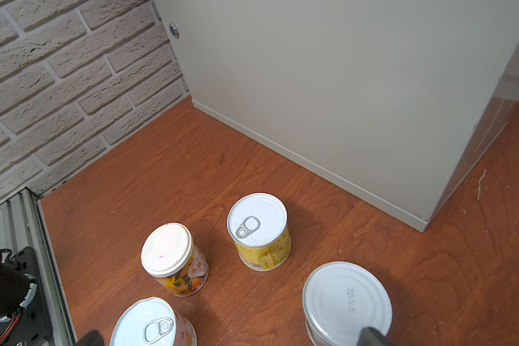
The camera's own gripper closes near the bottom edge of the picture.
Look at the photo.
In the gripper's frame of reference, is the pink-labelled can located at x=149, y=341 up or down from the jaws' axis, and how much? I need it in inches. down by 6.1
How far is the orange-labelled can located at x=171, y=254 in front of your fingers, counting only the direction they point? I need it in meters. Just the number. 0.181
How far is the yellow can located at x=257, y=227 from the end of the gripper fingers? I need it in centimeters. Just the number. 22.0
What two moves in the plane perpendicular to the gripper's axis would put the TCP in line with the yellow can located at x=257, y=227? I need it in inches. right by 1.5, then down by 3.3
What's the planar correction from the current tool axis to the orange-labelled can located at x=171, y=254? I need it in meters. left by 0.066, then down by 0.106
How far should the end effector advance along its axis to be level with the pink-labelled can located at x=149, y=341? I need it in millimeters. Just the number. 111
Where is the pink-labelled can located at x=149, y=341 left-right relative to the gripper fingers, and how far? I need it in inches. left by 3.1
